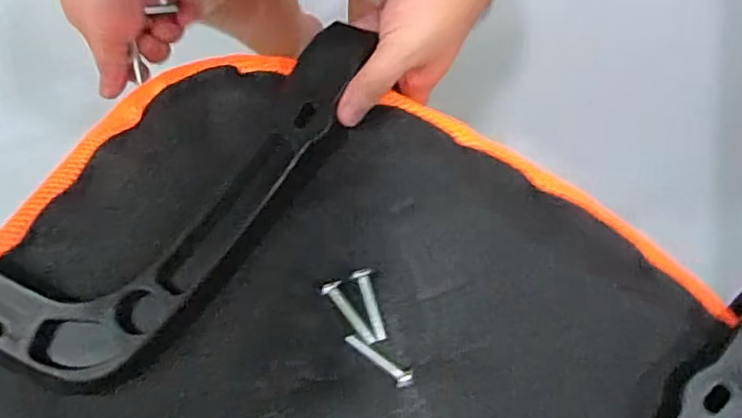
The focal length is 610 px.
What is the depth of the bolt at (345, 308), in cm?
31.8
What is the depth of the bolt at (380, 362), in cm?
31.2
